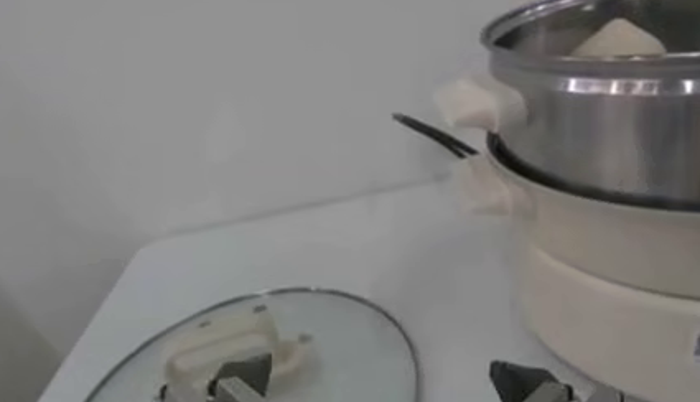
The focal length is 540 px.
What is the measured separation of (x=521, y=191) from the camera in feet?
1.085

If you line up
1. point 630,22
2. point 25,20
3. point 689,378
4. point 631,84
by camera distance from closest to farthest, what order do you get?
point 631,84 → point 689,378 → point 630,22 → point 25,20

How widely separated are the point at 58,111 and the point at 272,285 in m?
0.342

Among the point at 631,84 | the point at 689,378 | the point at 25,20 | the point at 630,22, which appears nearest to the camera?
the point at 631,84

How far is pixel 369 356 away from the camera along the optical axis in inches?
16.45

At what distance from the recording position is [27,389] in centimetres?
81.6

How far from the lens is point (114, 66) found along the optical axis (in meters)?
0.630

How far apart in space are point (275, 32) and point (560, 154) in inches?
16.29

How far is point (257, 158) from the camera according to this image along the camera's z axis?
2.236ft

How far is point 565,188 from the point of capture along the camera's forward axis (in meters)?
0.298

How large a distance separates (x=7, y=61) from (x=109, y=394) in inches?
16.24

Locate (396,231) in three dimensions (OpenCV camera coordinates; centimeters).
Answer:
(5.1, 3.4, 60.1)

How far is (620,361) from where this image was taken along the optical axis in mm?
322

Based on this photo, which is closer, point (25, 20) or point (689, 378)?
point (689, 378)

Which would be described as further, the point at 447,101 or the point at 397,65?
the point at 397,65

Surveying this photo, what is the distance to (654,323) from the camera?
296mm

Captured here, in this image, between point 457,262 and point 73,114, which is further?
point 73,114

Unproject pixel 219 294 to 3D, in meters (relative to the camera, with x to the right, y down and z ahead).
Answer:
(-0.134, 0.096, 0.553)

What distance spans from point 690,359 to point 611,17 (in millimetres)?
288

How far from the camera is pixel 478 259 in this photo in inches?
20.50

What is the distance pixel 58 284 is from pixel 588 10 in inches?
28.26

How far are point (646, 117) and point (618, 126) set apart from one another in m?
0.013

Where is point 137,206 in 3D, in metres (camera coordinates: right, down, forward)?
(-0.274, 0.008, 0.700)
